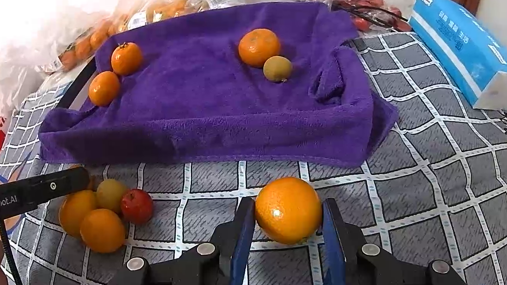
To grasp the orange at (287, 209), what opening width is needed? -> about 3 centimetres
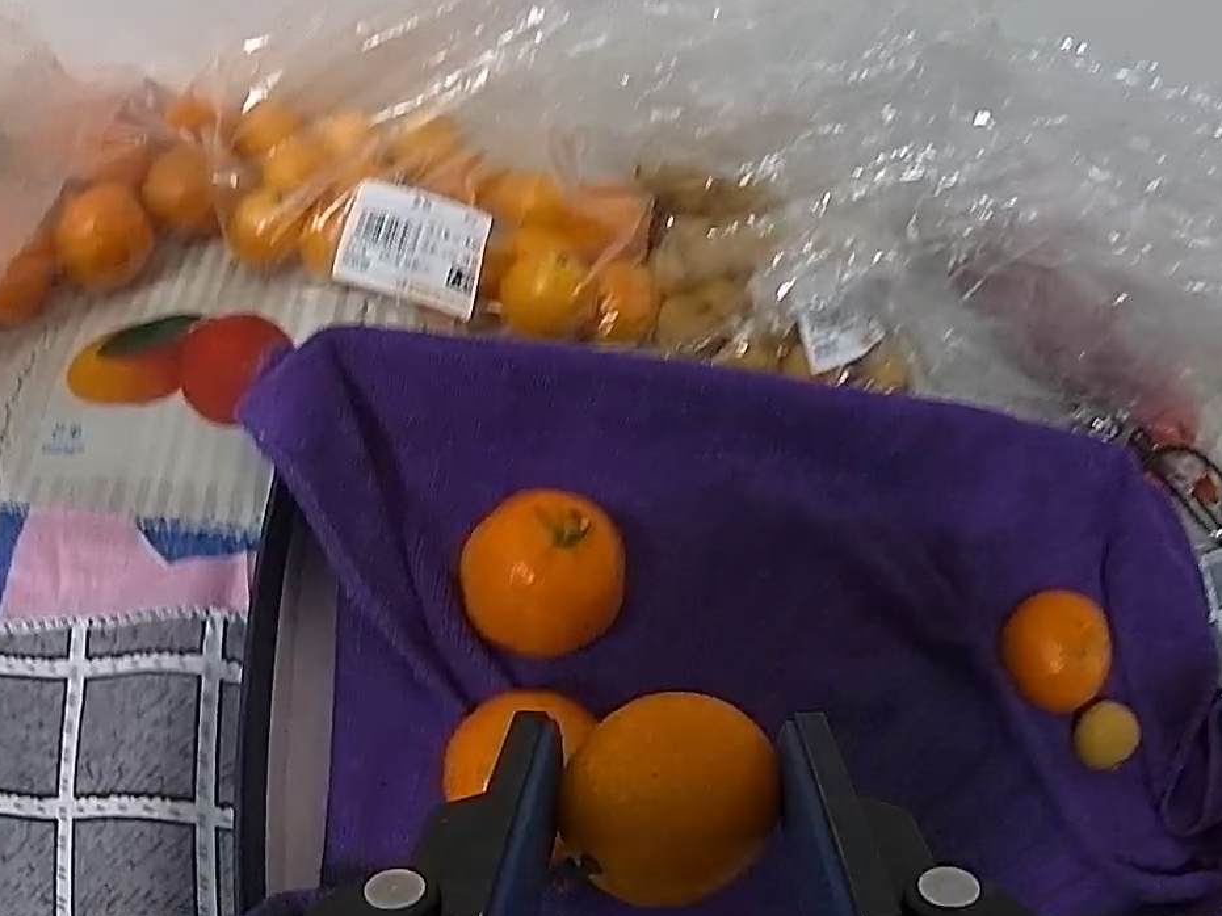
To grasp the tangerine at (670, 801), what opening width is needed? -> about 3 centimetres
